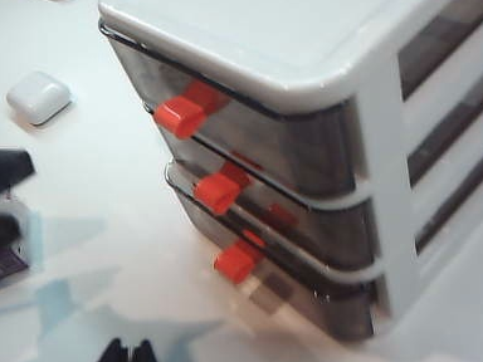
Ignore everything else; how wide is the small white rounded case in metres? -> ~0.041m
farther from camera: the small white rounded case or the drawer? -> the small white rounded case
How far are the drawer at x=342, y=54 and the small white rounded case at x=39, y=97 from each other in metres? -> ~0.340m
